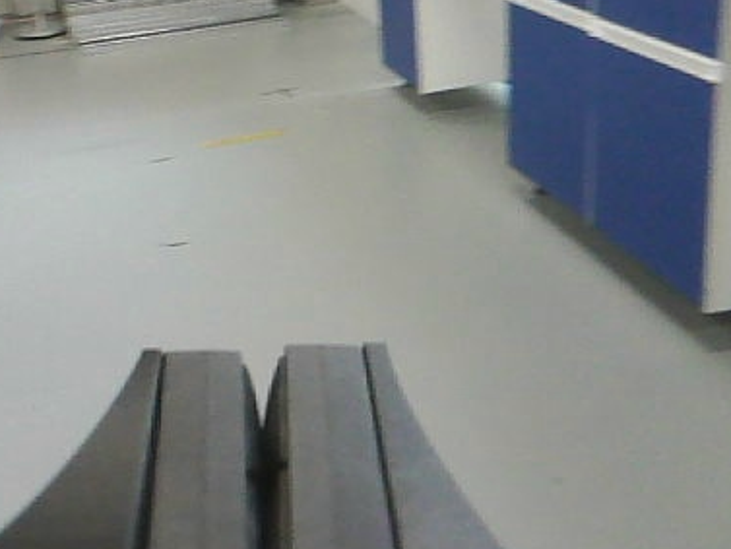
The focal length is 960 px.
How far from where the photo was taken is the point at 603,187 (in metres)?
2.018

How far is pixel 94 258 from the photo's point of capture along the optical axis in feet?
7.446

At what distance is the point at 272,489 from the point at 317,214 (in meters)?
2.345

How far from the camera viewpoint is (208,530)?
0.089 m

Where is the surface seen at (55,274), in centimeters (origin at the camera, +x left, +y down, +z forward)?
(72.7, 0.3, 220.3)

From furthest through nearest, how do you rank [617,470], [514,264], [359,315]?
1. [514,264]
2. [359,315]
3. [617,470]

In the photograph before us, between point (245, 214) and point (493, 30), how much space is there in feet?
3.491

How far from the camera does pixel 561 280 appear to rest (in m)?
2.080

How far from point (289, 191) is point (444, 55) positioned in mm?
743

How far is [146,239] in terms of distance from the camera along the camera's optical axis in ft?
7.701

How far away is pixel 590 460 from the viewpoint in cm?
158.0

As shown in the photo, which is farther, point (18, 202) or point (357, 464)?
point (18, 202)

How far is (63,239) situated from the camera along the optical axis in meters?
2.369

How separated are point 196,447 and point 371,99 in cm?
322.0

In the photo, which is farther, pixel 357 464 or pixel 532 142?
pixel 532 142

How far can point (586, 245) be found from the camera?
2.222 meters

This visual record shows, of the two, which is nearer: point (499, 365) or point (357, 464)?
point (357, 464)

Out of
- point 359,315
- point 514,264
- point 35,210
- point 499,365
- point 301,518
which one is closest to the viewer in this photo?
point 301,518

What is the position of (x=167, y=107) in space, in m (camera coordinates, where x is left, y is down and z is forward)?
(0.698, -0.589, 3.308)

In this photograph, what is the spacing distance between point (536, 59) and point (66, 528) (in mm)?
2194

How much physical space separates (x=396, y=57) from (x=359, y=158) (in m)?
0.565

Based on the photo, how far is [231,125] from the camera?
122.43 inches

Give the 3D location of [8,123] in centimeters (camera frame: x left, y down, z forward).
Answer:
(125.8, -52.9, 325.0)
